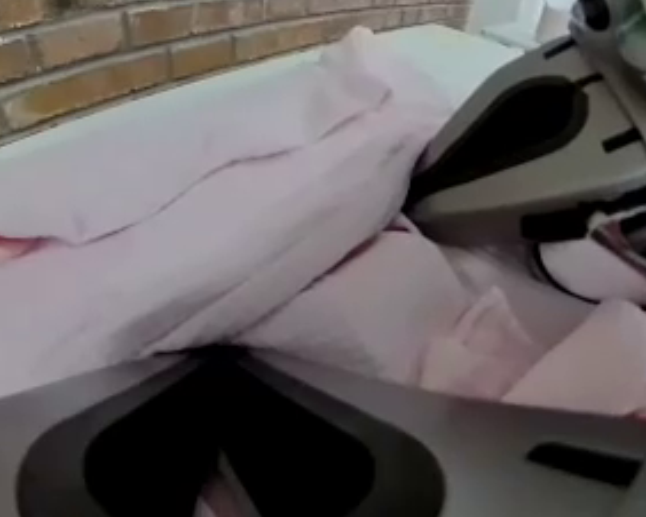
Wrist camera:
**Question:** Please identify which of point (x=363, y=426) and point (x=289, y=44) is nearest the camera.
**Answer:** point (x=363, y=426)

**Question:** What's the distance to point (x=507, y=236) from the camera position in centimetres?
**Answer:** approximately 13.0 cm

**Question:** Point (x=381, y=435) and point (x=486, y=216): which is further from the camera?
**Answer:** point (x=486, y=216)

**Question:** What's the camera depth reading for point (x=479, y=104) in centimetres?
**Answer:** approximately 14.5 cm

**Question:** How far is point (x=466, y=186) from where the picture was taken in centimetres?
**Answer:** approximately 13.6 cm

